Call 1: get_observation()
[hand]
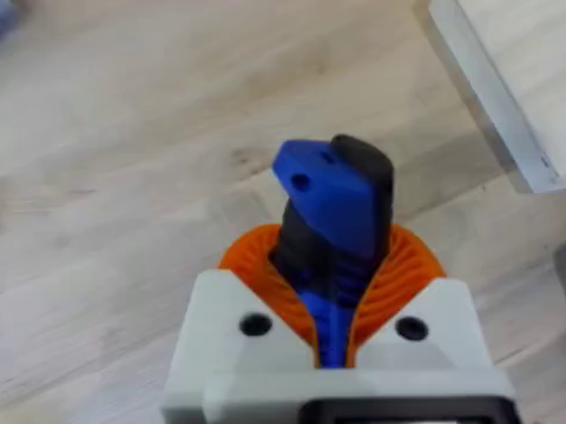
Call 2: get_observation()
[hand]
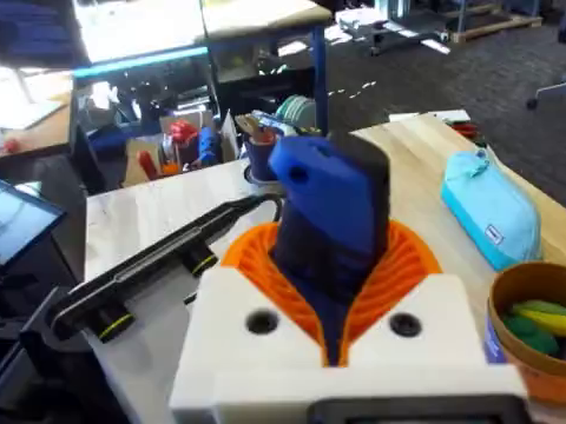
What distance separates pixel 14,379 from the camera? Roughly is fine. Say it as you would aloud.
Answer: thirty-one centimetres
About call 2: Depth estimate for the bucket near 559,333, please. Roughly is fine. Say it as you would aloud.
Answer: forty-six centimetres
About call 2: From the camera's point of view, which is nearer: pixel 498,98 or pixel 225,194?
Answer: pixel 225,194
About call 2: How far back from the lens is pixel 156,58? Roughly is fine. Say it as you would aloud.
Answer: two hundred two centimetres
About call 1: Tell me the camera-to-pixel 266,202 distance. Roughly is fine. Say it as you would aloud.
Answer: thirty-eight centimetres
